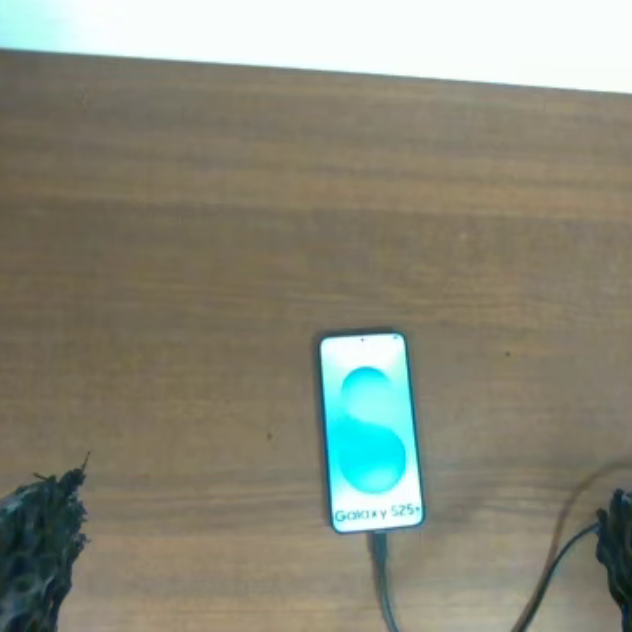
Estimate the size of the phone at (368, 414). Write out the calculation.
True span ≈ 16.0 cm
Endpoints: (362, 332), (378, 528)
Apparent span = √((378 − 362)² + (528 − 332)²) = 197 px
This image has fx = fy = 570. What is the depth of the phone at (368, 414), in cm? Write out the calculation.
Distance = focal length × true span / apparent span = 570 × 16.0 / 197 = 46.3 cm
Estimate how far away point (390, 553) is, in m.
0.455
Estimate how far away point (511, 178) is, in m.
0.556
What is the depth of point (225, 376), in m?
0.476
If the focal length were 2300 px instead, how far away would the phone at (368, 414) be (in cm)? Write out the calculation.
Distance = focal length × true span / apparent span = 2300 × 16.0 / 197 = 186.8 cm
